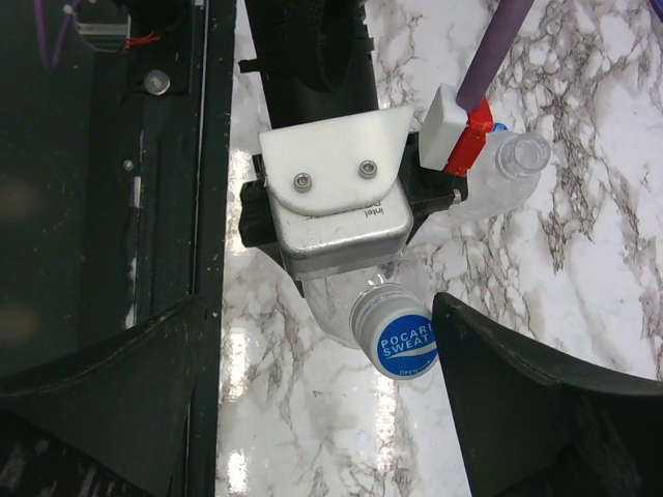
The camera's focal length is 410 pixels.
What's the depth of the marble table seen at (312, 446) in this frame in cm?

44.5 centimetres

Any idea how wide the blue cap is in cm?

2.8 centimetres

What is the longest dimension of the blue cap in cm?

3.9 centimetres

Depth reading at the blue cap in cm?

14.7 centimetres

